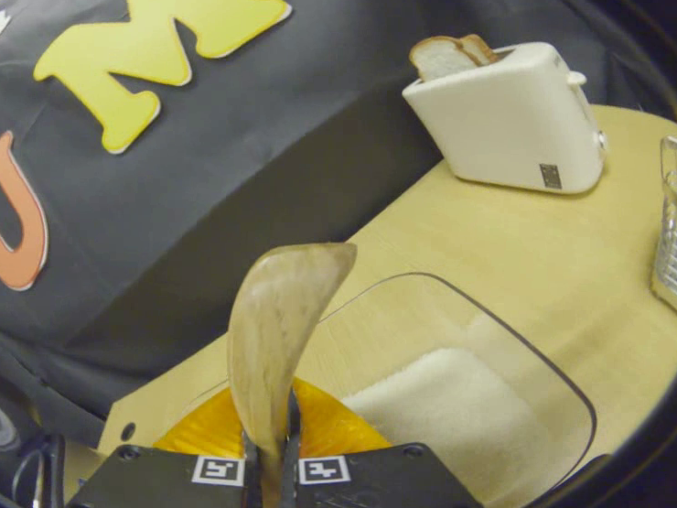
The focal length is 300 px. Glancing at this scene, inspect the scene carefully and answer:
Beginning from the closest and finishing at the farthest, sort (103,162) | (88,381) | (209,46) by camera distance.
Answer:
(209,46), (103,162), (88,381)

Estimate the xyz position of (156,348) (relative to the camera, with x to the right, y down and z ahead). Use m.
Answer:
(-0.360, 0.218, 0.500)

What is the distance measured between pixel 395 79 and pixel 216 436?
1.563 ft

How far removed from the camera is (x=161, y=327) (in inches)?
18.78

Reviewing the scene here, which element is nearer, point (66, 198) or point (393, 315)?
point (393, 315)

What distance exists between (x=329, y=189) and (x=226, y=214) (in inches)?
6.10

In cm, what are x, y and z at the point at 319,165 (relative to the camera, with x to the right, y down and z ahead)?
(-2.1, -14.1, 40.6)

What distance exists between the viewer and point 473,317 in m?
0.241

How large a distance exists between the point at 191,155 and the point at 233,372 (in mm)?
380

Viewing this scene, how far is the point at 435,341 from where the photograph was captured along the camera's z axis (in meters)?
0.244

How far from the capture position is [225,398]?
3.96 inches

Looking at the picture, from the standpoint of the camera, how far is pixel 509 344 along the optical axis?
0.199 m

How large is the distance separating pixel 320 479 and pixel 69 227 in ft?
1.793

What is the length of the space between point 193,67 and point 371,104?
9.94 inches

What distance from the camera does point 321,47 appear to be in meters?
0.320

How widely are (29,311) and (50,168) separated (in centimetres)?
39.3

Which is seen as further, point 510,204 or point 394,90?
point 394,90

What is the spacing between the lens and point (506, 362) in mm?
189

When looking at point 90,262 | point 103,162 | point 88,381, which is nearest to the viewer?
point 103,162

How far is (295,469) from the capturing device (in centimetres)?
6.4

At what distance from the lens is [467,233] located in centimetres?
32.7

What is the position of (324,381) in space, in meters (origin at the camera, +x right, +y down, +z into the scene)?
(-0.008, 0.142, 0.274)
